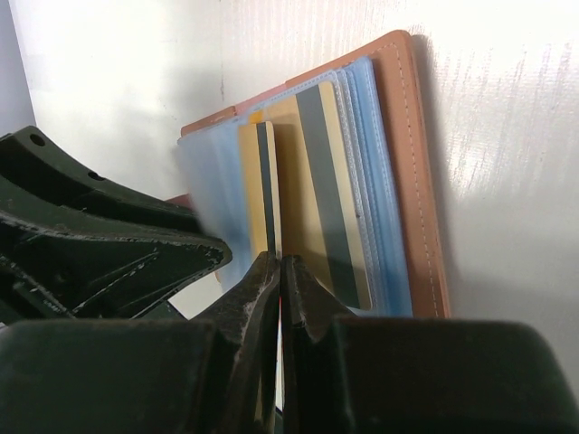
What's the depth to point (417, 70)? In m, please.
Somewhere near 0.113 m.
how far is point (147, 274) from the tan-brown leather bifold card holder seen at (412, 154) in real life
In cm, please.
About 14.0 cm apart.
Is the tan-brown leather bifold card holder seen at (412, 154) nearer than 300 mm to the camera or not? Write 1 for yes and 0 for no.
1
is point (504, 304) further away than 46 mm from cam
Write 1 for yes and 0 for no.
1
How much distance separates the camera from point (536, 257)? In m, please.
It's about 0.100 m away.
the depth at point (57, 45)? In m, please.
Approximately 0.400 m.
